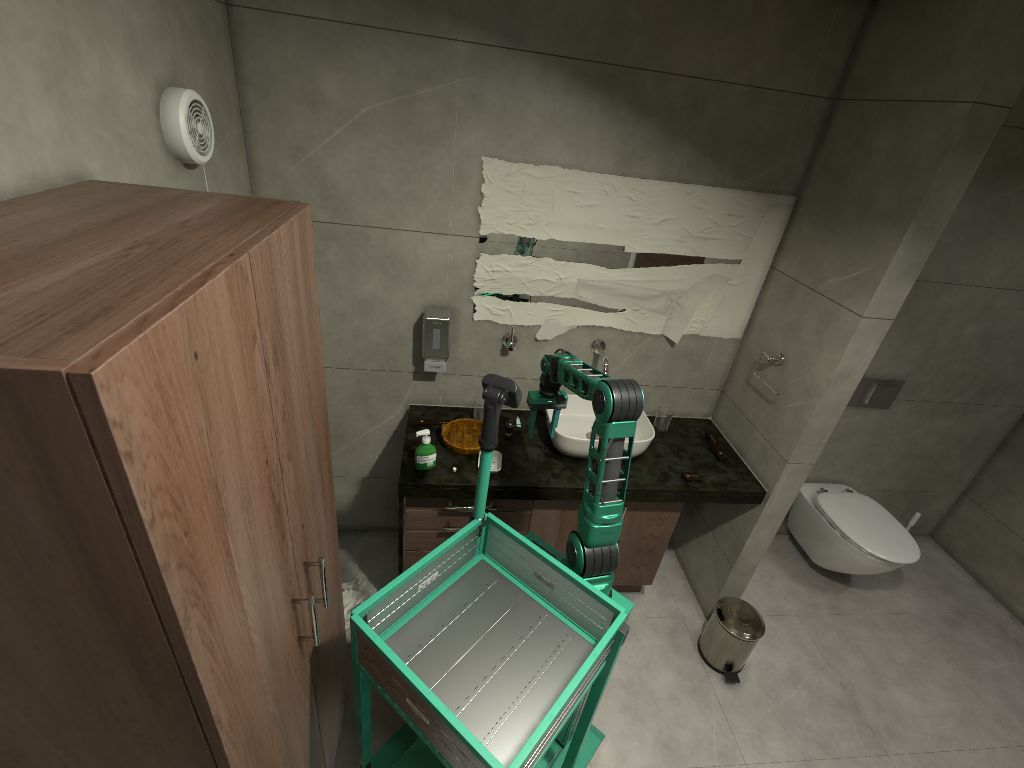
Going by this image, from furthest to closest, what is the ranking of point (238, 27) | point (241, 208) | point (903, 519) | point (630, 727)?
point (903, 519)
point (630, 727)
point (238, 27)
point (241, 208)

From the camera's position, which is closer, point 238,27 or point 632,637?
point 238,27

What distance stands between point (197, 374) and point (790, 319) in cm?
196.7

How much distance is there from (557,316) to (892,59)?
132.6 centimetres

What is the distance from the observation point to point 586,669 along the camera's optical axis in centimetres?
104.5

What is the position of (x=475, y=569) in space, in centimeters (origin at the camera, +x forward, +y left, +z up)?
(142.2, 10.6, -53.9)

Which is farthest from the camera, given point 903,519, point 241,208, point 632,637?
point 903,519

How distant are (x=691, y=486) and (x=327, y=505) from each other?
53.55 inches

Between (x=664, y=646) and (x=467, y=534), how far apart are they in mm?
1400

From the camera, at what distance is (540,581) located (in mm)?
1343

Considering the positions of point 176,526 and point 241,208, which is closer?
point 176,526

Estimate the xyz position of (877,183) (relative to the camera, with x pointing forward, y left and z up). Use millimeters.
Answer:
(1535, -1146, 629)

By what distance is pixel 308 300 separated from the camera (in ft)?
3.296

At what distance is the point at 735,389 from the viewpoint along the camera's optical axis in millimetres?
2212

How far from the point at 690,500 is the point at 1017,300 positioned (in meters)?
1.824

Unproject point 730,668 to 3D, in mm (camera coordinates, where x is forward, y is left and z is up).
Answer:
(2095, -936, -1218)

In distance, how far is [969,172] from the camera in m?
1.357

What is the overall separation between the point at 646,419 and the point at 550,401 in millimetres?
642

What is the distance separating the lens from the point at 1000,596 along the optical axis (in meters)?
2.659

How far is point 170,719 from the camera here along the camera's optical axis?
0.646m

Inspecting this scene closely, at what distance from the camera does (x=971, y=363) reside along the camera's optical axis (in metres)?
2.388

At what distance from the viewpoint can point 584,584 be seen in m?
1.235

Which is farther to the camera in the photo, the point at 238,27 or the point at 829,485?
the point at 829,485
